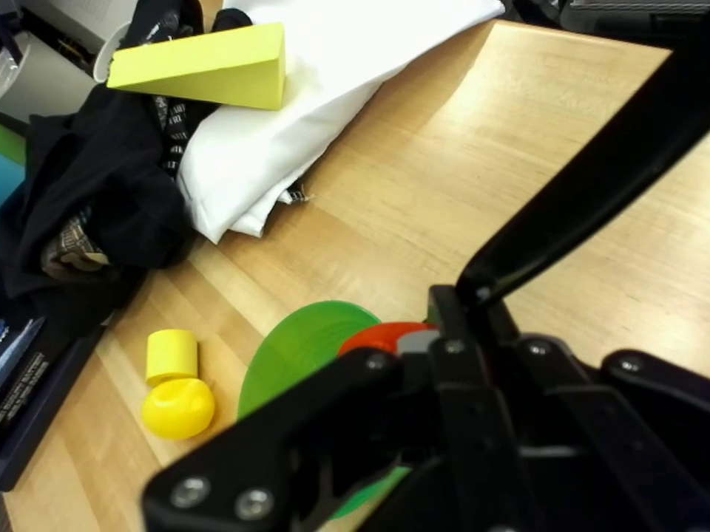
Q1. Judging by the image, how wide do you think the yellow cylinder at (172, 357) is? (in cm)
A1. Close to 3.8 cm.

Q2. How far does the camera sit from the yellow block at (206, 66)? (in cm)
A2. Depth: 43.0 cm.

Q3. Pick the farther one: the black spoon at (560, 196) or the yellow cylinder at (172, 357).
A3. My answer is the yellow cylinder.

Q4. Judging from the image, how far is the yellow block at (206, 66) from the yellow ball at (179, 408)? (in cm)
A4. It's about 26.3 cm.

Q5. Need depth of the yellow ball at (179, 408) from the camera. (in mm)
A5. 382 mm from the camera.

